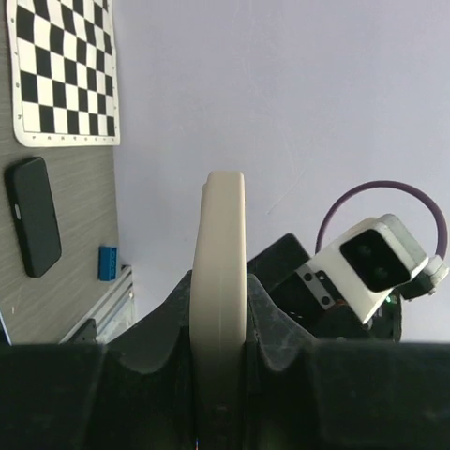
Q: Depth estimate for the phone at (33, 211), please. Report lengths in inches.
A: The camera is 20.4 in from the phone at (33, 211).
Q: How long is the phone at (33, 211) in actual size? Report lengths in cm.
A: Roughly 15.3 cm at its longest.
